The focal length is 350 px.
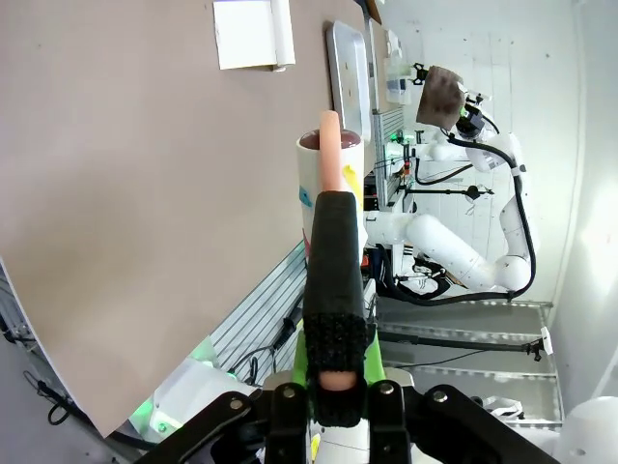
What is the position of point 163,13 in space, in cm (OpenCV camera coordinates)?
(-16.8, -25.7, 32.1)

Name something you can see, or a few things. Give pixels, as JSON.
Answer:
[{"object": "white cup", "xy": [350, 178]}, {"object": "peach stick", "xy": [330, 145]}]

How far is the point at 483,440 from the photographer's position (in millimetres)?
75

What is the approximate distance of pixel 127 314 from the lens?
0.327m

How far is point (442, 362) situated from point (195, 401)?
11.087 ft

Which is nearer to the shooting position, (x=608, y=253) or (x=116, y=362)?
(x=116, y=362)

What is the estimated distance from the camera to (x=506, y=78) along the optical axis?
9.938 feet

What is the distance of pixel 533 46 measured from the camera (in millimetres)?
2748

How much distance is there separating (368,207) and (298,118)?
1.739m

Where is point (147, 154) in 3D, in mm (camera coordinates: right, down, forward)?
(-173, -88, 339)

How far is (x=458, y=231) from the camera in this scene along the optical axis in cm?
391.5

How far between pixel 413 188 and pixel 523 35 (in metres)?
2.201

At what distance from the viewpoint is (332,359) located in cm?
10.4

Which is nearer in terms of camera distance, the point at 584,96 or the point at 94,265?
the point at 94,265

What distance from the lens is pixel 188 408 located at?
1.694 feet

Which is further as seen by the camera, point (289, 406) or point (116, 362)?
point (116, 362)

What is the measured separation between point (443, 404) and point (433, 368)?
3.673 metres

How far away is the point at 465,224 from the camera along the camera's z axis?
384.8 centimetres
